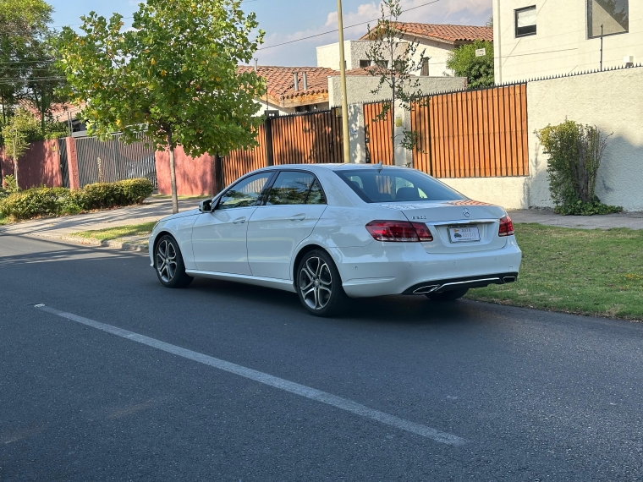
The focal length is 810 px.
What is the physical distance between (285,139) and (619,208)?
34.0ft

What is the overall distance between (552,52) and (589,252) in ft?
65.2

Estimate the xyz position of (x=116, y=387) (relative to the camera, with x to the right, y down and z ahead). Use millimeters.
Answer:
(-1436, 1028, 5645)

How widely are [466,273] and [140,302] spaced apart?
386 centimetres

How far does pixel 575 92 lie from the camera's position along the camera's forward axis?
15641mm

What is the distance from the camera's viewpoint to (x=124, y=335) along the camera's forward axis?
736 centimetres

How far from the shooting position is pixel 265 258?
8.52m

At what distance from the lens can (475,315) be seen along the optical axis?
796cm

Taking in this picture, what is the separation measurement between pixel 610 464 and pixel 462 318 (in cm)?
387

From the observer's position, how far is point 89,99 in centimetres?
1544

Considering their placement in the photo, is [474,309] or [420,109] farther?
[420,109]

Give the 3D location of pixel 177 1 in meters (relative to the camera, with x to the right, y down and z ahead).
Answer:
(-2.66, -4.42, 14.84)

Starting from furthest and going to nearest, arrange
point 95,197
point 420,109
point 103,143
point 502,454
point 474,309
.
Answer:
point 103,143, point 95,197, point 420,109, point 474,309, point 502,454

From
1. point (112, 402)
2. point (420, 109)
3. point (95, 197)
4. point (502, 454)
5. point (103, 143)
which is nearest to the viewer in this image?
point (502, 454)

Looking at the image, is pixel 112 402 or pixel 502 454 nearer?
pixel 502 454

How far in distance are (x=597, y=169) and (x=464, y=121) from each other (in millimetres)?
3605

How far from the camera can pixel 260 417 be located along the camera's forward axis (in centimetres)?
489

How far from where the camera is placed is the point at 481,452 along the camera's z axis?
4203mm

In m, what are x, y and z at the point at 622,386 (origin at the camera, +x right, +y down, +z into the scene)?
(2.00, 0.97, 5.37)

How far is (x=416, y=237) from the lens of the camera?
7184mm

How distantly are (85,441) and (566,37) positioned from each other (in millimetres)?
27148

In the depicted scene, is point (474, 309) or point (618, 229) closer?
point (474, 309)

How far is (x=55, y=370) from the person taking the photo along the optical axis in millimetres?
6176
